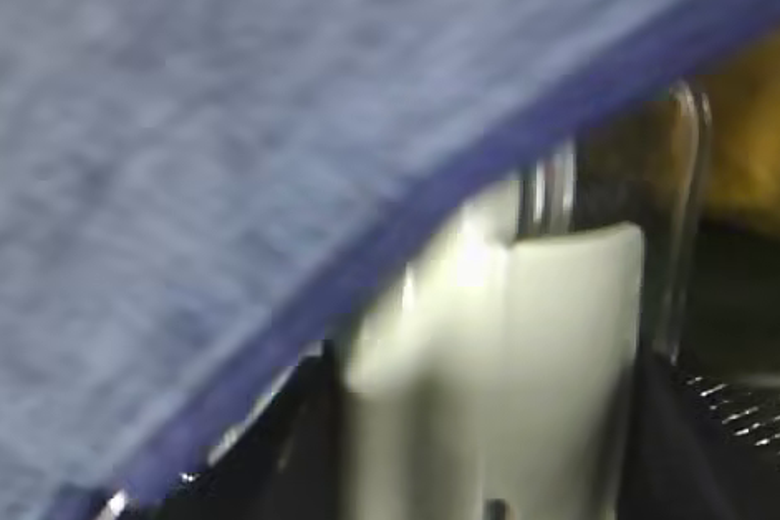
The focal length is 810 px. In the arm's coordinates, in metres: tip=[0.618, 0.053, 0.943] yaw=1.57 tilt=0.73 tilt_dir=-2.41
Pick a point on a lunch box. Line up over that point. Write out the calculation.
Lunch box: at (484, 426)
Where the gripper would land: (479, 400)
Offset right in the picture: about 0.013 m
Offset up in the picture: about 0.000 m
Picture right, in the arm's axes = (cos(yaw), sin(yaw)) = (cos(1.57), sin(1.57)) = (0.001, 1.000)
Picture up, in the arm's axes = (-sin(yaw), cos(yaw)) = (-1.000, 0.001)
Move = offset right * picture right + offset up * picture up = 0.013 * (0.001, 1.000) + 0.000 * (-1.000, 0.001) = (0.000, 0.013) m
Target = tip + move = (0.618, 0.053) + (0.000, 0.013) = (0.618, 0.066) m
Length of the move = sqrt(0.000^2 + 0.013^2) = 0.013 m
Lined up before moving (within 0.02 m)? 0.013 < 0.02, so yes
